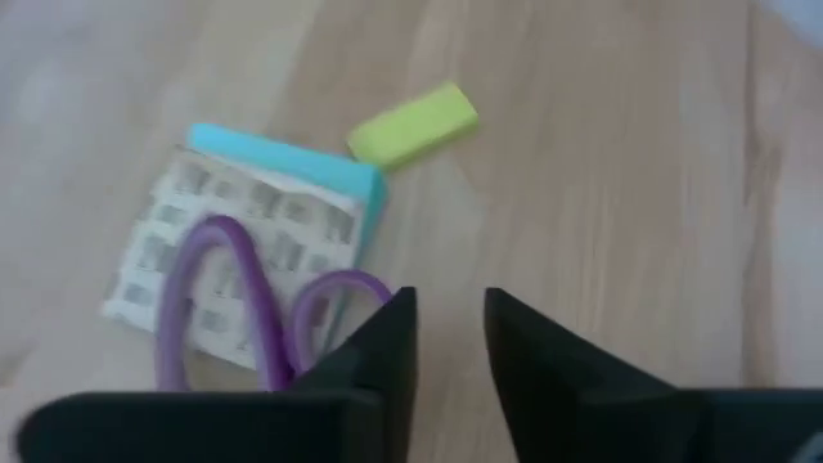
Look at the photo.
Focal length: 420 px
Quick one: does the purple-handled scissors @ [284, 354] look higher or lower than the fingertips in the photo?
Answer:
In the photo, the purple-handled scissors @ [284, 354] appears lower than the fingertips.
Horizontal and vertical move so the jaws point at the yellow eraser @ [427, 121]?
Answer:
Slide 0.5 centimeters to the left and 4.2 centimeters up.
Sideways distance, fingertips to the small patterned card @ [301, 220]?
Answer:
It's 4.9 centimeters to the left.
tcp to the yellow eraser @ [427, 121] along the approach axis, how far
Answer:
7.1 centimeters forward.
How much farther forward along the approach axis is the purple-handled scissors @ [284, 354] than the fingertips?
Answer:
Approximately 1.2 centimeters.
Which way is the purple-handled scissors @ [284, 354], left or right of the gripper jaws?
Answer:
Looks like left.
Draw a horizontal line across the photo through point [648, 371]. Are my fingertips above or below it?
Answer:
The fingertips appear above point [648, 371] in the photo.
